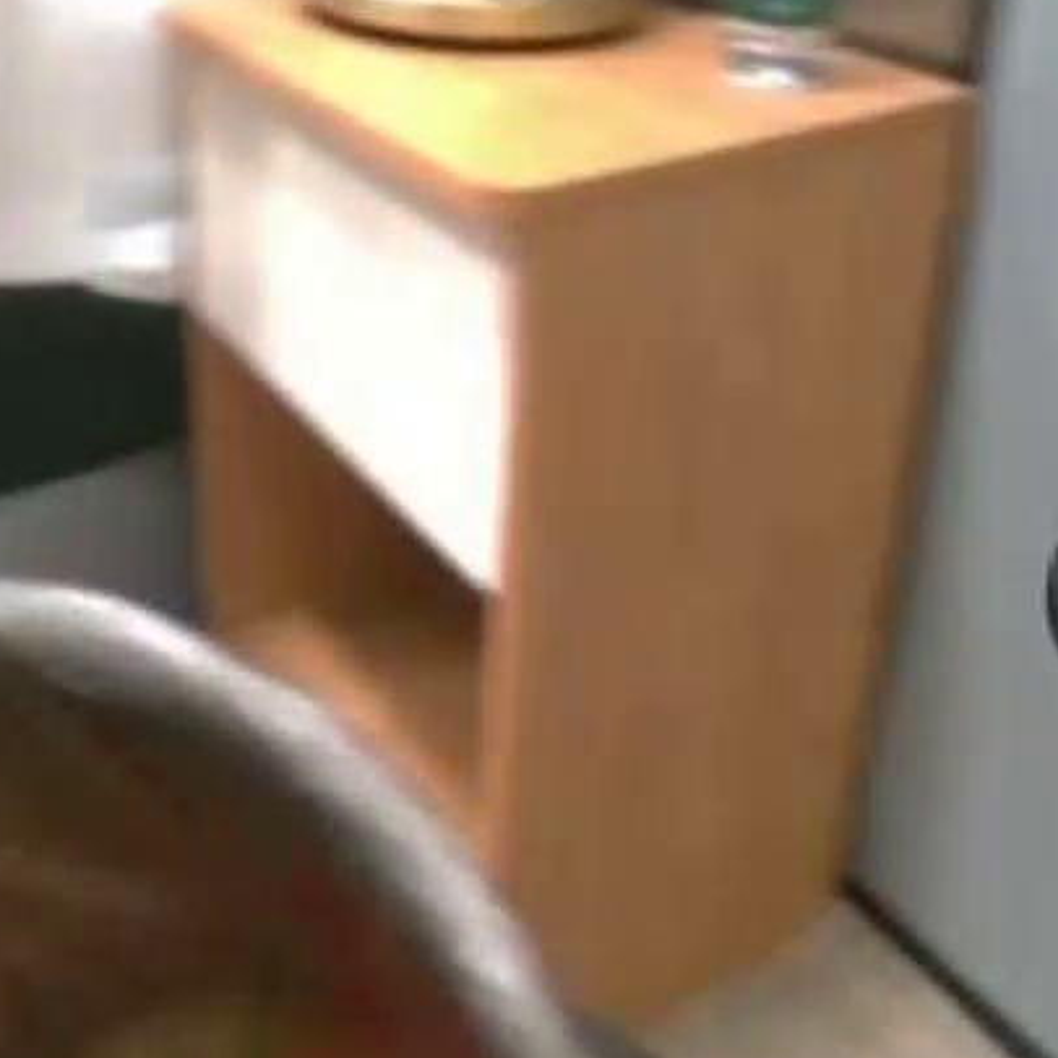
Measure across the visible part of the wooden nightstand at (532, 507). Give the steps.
Real size ≈ 49.2 cm
Endpoints: (198, 487), (903, 531)
Size in the image = sqrt((903 - 198)^2 + (531 - 487)^2) = 706 px
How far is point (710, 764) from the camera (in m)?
0.755
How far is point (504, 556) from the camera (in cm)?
61.2
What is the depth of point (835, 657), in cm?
78.6
